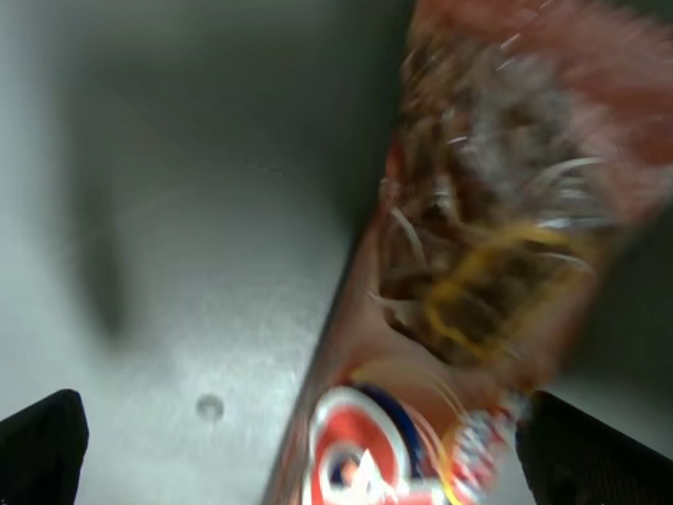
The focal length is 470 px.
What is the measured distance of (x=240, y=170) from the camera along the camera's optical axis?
93mm

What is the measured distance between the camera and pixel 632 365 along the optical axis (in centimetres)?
10.4

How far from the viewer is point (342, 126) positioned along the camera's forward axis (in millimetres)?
90

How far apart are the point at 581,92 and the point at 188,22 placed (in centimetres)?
7.0

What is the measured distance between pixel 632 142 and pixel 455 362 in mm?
46

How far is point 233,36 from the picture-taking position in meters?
0.086

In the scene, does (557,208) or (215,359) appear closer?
(557,208)

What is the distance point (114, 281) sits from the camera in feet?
0.329

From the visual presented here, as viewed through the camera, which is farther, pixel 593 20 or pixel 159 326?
pixel 159 326

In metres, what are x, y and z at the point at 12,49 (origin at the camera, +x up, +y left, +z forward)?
(0.040, 0.064, 0.086)

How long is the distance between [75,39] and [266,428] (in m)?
0.094

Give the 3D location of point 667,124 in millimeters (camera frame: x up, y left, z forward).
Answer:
(21, -54, 81)

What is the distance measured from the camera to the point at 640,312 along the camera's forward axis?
0.101 m

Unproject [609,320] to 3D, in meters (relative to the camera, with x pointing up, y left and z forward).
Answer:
(-0.014, -0.056, 0.102)

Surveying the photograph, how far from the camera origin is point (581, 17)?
0.079 m

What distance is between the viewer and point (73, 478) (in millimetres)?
89

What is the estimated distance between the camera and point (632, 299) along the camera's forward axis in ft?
0.329

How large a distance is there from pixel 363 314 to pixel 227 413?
48mm

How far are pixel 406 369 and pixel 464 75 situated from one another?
51 millimetres

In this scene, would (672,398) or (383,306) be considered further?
(672,398)
